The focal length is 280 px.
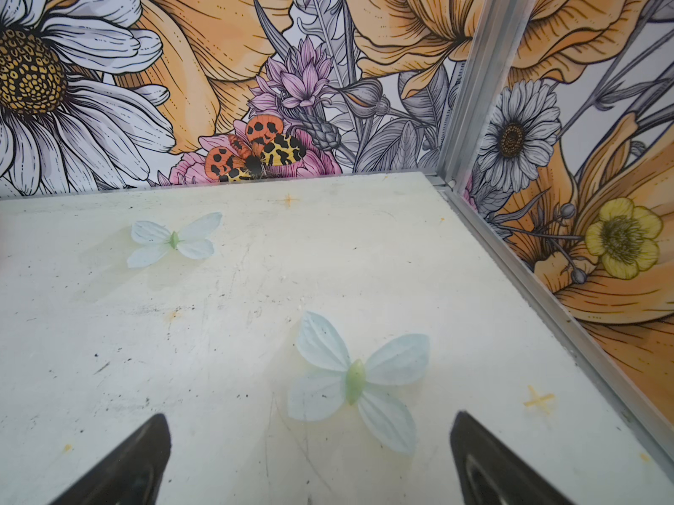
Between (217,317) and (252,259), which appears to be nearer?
(217,317)

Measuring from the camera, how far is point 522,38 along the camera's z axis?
36.5 centimetres

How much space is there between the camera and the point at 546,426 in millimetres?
191

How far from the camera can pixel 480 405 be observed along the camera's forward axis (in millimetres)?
197

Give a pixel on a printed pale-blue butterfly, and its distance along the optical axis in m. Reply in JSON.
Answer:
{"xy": [354, 380], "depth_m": 0.202}

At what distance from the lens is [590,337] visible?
30.3 centimetres

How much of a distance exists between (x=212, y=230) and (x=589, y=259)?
39.2 centimetres

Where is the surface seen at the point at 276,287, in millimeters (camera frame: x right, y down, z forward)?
(-59, 32, 261)

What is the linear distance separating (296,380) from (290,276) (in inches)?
3.91

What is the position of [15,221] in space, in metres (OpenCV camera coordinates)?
(-0.396, -0.036, 0.312)

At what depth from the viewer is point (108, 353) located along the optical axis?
20.0cm

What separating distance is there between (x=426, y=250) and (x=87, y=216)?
40.8 centimetres

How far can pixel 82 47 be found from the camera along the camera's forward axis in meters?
0.308

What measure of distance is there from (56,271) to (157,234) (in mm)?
98

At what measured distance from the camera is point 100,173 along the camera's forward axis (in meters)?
0.390

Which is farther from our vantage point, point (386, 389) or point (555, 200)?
point (555, 200)

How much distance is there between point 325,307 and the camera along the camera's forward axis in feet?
0.810

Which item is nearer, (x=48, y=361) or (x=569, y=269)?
(x=48, y=361)
